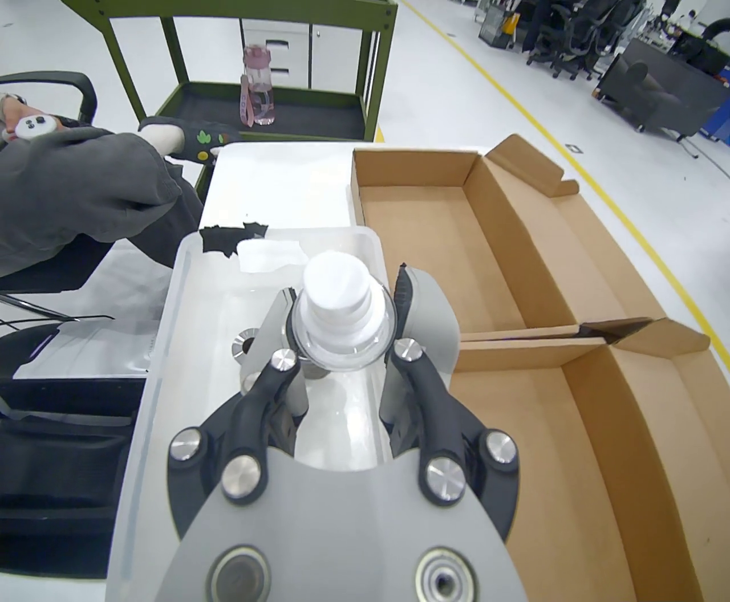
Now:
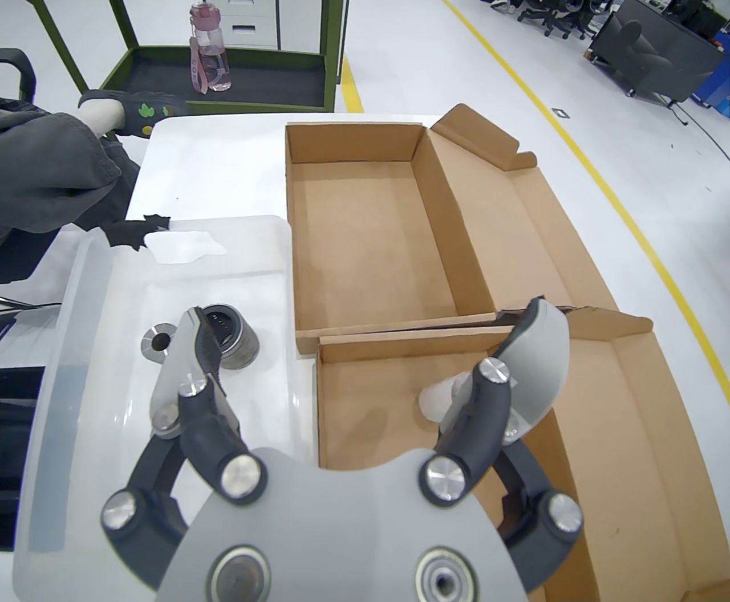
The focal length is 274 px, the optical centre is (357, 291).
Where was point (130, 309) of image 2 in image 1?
[207, 317]
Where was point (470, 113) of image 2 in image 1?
[521, 143]
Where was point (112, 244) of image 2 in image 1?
[205, 250]
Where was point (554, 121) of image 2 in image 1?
[568, 156]
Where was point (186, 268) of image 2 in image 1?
[265, 278]
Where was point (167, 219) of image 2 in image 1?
[265, 227]
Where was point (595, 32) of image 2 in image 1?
[601, 73]
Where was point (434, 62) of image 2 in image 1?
[451, 103]
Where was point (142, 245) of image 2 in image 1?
[234, 252]
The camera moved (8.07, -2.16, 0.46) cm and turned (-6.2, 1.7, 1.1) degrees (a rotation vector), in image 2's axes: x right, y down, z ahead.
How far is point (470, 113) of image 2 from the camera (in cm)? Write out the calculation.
Match in image 1: (521, 143)
Lens distortion: too large to triangulate
Depth by eye: about 40.7 cm
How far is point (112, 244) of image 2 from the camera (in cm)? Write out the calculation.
Match in image 1: (205, 250)
Lens distortion: too large to triangulate
Depth by eye: about 26.7 cm
